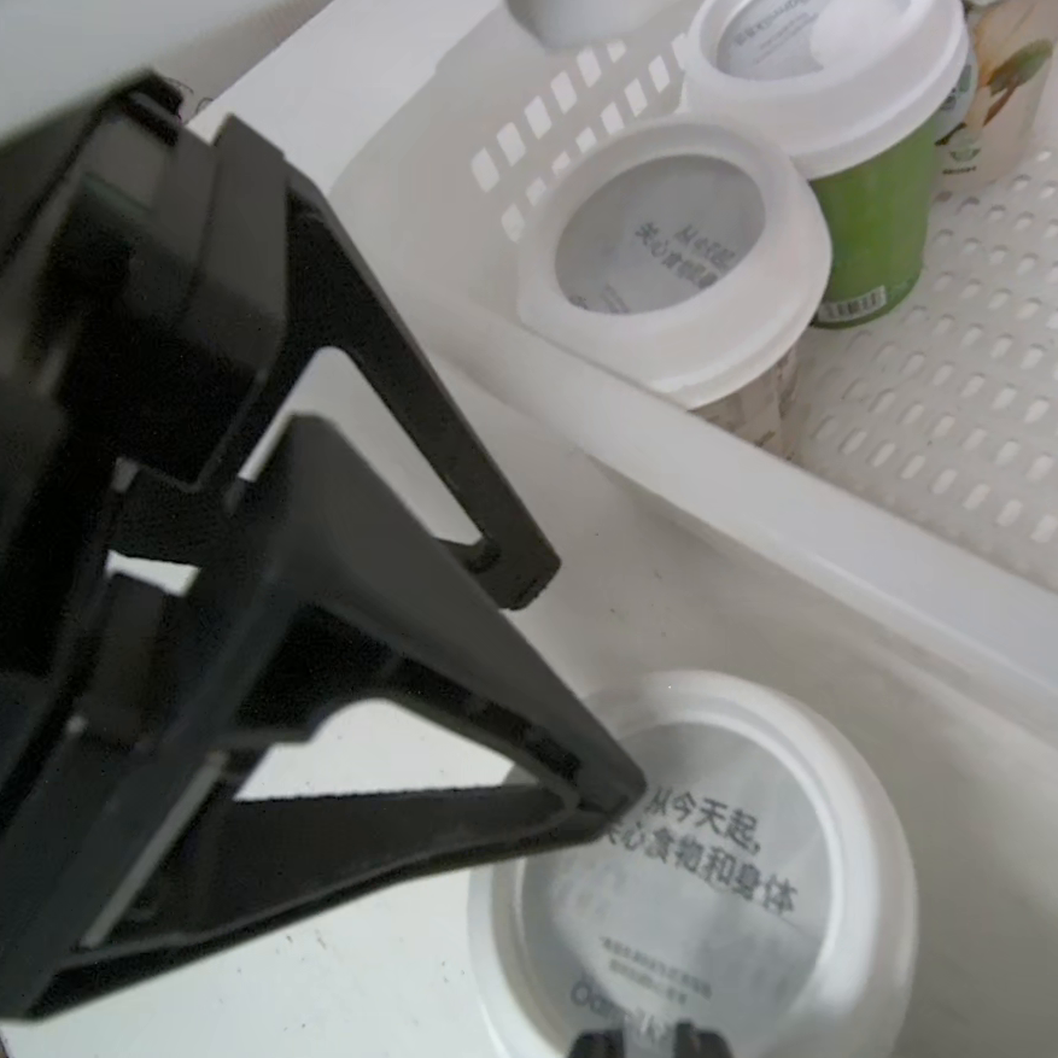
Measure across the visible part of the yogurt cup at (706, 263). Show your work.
Actual size ≈ 7.1 cm
Edge pixels: (555, 187), (811, 317)
Size in pixels = √((811 − 555)² + (317 − 187)²) = 287 px
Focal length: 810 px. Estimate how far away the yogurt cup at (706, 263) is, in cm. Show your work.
Distance from the camera = focal length × actual size / size in pixels = 810 × 7.1 / 287 = 20.0 cm
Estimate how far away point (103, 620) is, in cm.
7.5
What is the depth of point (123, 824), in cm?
7.4
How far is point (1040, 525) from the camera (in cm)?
21.7
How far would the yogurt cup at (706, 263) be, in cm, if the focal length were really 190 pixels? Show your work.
Distance from the camera = focal length × actual size / size in pixels = 190 × 7.1 / 287 = 4.7 cm
